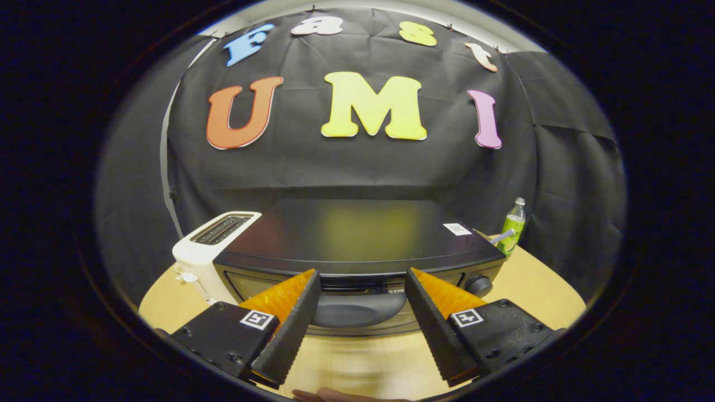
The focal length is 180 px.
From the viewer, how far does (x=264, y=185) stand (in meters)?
0.507

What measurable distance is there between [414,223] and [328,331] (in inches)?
8.58

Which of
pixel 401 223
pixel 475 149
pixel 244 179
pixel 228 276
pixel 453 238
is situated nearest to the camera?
pixel 228 276

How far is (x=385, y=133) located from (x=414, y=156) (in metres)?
0.123

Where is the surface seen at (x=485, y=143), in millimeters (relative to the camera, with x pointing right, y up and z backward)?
(475, 285, -547)

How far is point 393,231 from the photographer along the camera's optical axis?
0.221 m

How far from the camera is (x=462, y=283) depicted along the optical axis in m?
0.158

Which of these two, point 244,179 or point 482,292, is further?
point 244,179

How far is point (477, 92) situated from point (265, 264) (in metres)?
0.918

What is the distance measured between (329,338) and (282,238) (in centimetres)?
19.7

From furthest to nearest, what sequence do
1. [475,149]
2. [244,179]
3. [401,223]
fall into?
[475,149]
[244,179]
[401,223]

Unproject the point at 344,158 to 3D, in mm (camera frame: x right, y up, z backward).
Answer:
(-51, 169, -526)

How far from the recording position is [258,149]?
0.481m

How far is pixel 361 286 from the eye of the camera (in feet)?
0.470

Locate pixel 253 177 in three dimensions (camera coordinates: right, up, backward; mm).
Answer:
(-340, 110, -496)

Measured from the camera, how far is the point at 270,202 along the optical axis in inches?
20.58

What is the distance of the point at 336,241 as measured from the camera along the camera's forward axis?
0.196 m

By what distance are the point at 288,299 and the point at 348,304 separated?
0.048m

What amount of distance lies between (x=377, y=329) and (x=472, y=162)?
2.166ft

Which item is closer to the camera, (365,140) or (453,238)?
(453,238)

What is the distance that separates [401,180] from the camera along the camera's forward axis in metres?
0.552

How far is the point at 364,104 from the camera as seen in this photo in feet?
1.662

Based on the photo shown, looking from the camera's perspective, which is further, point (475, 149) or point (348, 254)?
point (475, 149)
